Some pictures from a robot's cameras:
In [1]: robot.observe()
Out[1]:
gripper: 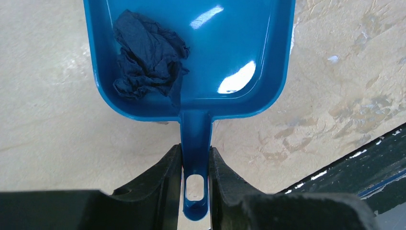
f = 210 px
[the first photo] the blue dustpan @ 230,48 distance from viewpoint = 14.2 cm
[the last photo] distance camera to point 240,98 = 15.0 cm
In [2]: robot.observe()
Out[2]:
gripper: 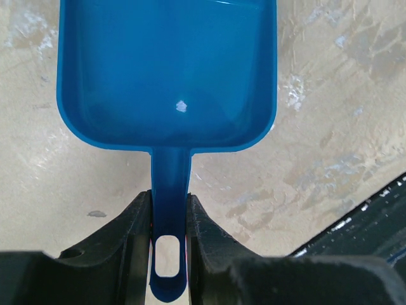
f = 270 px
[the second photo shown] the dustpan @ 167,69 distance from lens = 15.5 cm
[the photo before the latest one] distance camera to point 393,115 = 20.2 cm
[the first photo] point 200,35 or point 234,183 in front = Point 234,183
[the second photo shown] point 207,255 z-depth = 7.1 cm
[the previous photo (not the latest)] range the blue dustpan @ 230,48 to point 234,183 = 9.5 cm
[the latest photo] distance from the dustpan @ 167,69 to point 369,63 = 15.1 cm
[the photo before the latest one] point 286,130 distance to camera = 18.9 cm
